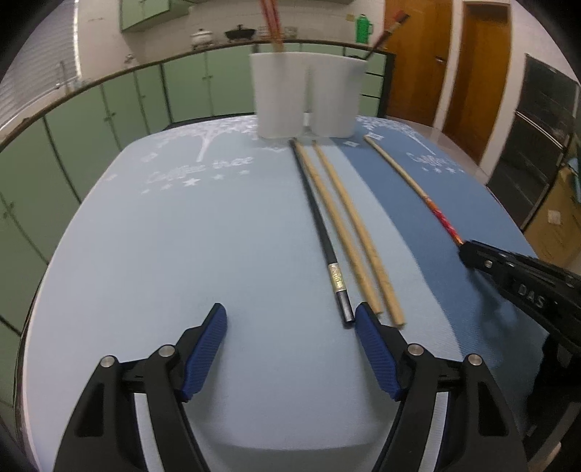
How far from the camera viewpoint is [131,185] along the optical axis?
8.51 inches

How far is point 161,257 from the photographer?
0.487 feet

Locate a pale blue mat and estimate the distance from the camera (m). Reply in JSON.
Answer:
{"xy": [182, 254], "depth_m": 0.151}

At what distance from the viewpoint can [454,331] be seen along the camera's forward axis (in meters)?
0.11

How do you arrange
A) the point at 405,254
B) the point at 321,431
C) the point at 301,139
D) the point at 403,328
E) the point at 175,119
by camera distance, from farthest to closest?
the point at 175,119 → the point at 301,139 → the point at 405,254 → the point at 403,328 → the point at 321,431

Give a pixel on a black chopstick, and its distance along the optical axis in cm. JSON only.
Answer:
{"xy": [320, 225], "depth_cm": 16.5}

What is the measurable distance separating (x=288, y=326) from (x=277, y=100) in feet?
0.85

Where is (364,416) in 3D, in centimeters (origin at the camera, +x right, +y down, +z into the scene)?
(3.8, 8.7, 8.5)

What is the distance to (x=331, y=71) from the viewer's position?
8.30 inches

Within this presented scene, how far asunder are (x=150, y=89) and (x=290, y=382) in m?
2.28

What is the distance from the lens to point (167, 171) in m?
0.23

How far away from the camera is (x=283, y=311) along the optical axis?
12.6 cm

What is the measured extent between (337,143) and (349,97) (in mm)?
70

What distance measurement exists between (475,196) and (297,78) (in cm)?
27.9

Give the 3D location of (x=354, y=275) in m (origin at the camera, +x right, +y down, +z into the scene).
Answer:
(0.042, 0.019, 0.142)

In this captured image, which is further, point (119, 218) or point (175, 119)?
point (175, 119)

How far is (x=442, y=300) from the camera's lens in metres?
0.13

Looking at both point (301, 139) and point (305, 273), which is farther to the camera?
point (301, 139)

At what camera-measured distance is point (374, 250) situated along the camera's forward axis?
15.0 centimetres
